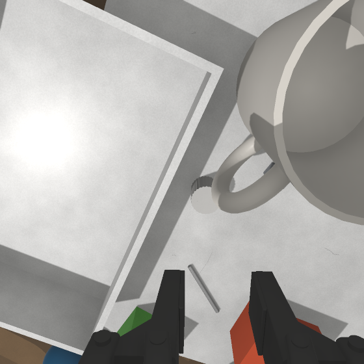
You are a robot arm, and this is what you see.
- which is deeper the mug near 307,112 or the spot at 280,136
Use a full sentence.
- Of the pair the mug near 307,112 and the spot at 280,136, the one farther out is the mug near 307,112.
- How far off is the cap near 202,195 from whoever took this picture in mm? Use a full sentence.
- The picture puts the cap near 202,195 at a depth of 213 mm.
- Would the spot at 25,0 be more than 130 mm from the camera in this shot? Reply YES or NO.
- YES
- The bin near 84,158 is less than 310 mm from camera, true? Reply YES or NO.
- YES
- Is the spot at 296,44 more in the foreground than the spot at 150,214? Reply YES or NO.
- YES
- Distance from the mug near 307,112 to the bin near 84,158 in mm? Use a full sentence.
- In the real scene, the bin near 84,158 and the mug near 307,112 are separated by 152 mm, point to point.
